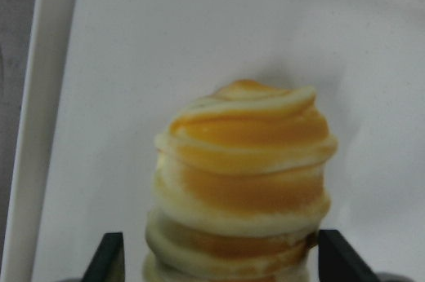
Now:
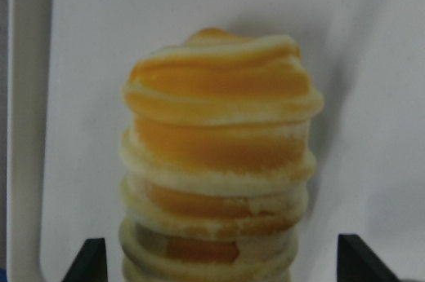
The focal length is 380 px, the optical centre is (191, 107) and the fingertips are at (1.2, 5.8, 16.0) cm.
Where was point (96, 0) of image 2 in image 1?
[114, 42]
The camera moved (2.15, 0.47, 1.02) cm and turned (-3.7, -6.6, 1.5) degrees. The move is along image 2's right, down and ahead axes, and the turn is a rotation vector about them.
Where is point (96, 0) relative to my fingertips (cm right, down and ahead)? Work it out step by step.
Same point in image 1: (114, 42)
Lens distortion: small
Corrected for the turn = (114, 42) rotated by (3.7, 6.6, -1.5) degrees = (156, 19)
Parallax in x = 156 - 96 = 60 px
Pixels from centre = 156 - 191 = -35 px
Depth = (focal length * move right - pixels from centre * move ahead) / parallax = (380 * 2.15 - (-35) * 1.02) / 60 = (817 - (-35.7)) / 60 = 852.7 / 60 = 14.2 cm
Right of the camera = (x - centre x) * depth / focal length = (96 - 191) * 14.2 / 380 = -3.5 cm
Down from the camera = (y - centre y) * depth / focal length = (0 - 107) * 14.2 / 380 = -4.0 cm
Offset = (right, down, depth) - fingertips = (-3.5, -4.0, 14.2) - (1.2, 5.8, 16.0) = (-4.7, -9.8, -1.8) cm
If I closed now, would that point be between the fingertips? no
